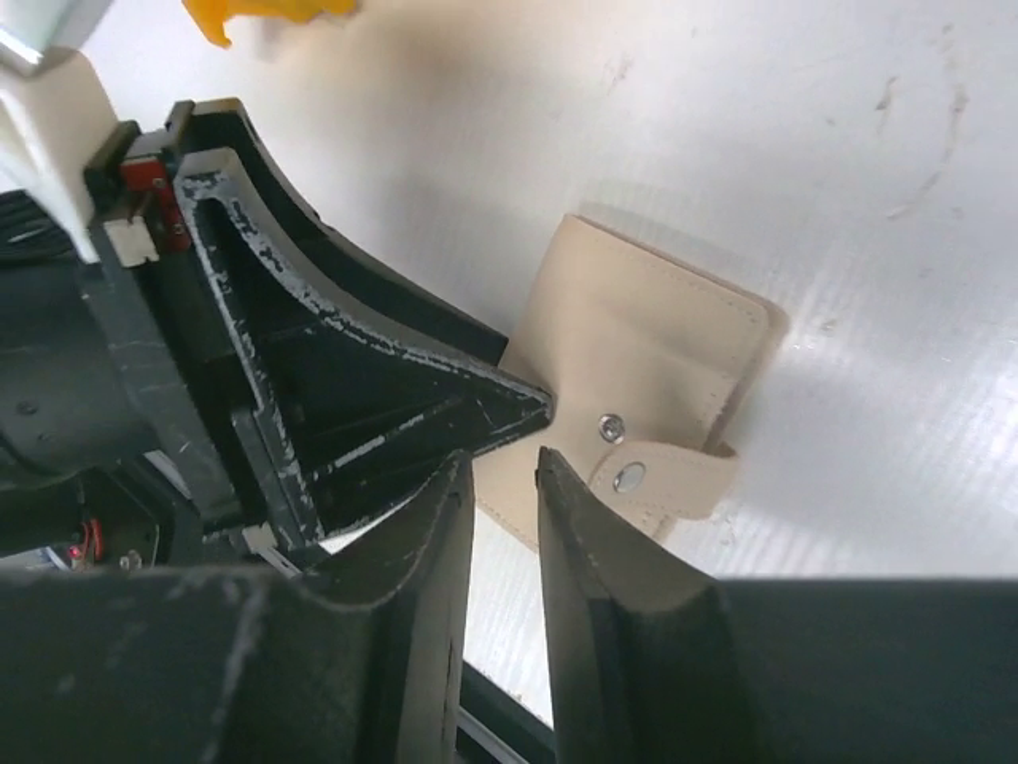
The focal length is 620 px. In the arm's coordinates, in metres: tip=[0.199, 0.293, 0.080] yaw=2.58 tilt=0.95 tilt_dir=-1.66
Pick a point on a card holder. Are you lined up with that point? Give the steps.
Card holder: pixel (648, 349)
Where the gripper would land if lowered straight down: (596, 437)
Error right in the image ≈ 0.016 m
Error up in the image ≈ 0.027 m
Image right, in the arm's axes = (cos(yaw), sin(yaw)) = (cos(2.58), sin(2.58)) = (-0.846, 0.533)
Image up, in the arm's axes = (-sin(yaw), cos(yaw)) = (-0.533, -0.846)
Move = error right × image right + error up × image up = 0.016 × (-0.846, 0.533) + 0.027 × (-0.533, -0.846) = (-0.028, -0.014) m
Goal = tip + move = (0.199, 0.293) + (-0.028, -0.014) = (0.171, 0.279) m
Distance to move = √((-0.028)² + (-0.014)²) = 0.031 m
Lined up (within 0.02 m)? 0.031 ≥ 0.02, so no
